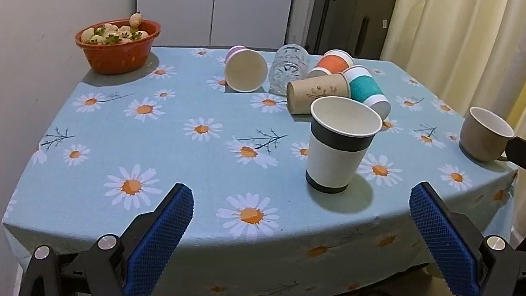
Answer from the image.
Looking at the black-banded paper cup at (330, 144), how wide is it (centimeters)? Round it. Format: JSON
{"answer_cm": 6}
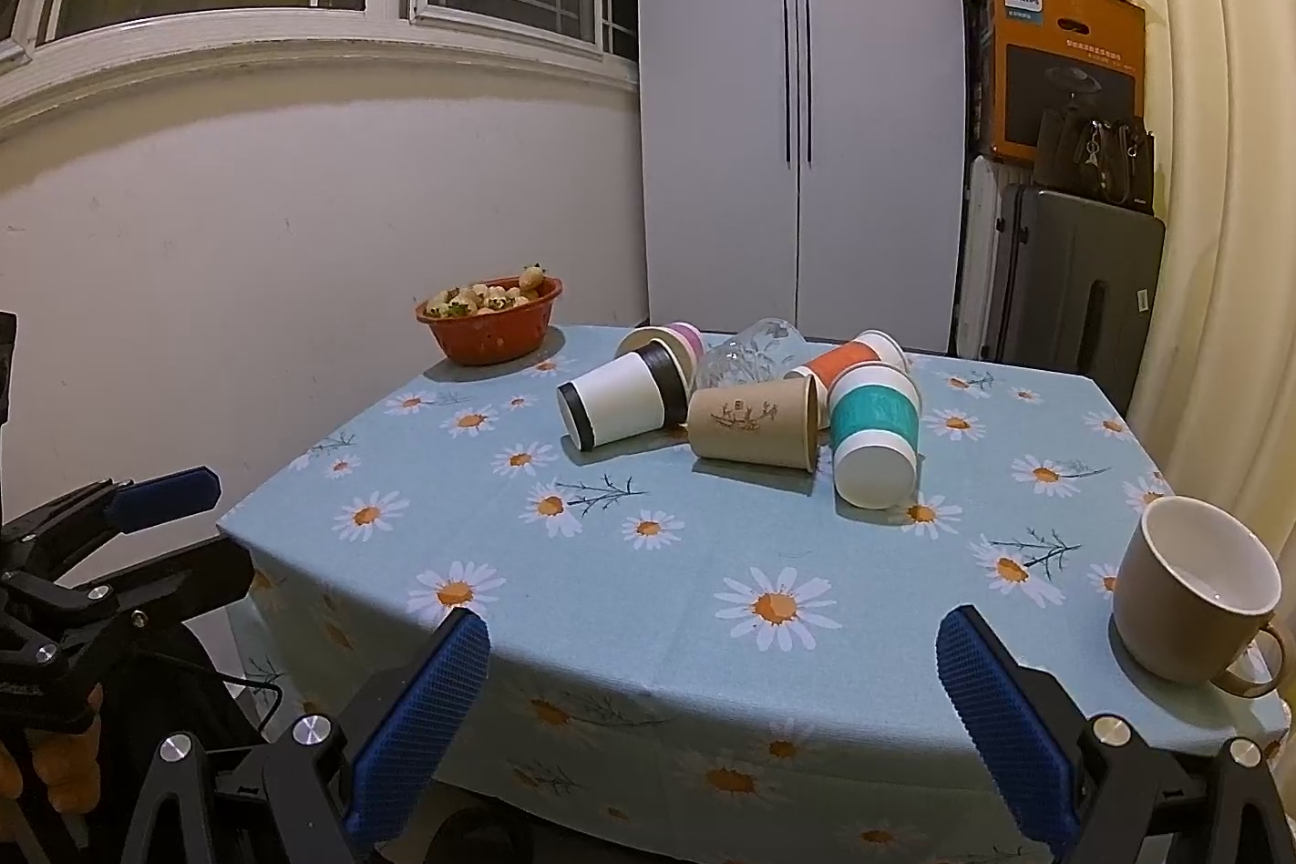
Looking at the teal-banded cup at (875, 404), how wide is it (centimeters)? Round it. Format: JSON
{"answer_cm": 6}
